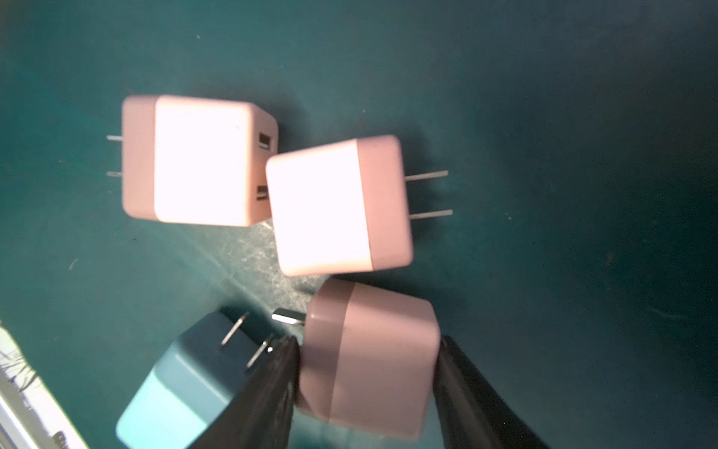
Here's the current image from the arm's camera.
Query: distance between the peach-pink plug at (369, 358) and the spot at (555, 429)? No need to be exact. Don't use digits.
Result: ninety-five millimetres
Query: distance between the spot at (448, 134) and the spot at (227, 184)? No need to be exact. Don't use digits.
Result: eighty-six millimetres
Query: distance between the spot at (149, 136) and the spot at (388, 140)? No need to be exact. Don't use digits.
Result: eighty millimetres
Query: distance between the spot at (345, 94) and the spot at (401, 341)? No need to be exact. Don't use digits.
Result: ninety millimetres
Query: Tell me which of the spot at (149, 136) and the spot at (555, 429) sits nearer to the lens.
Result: the spot at (149, 136)
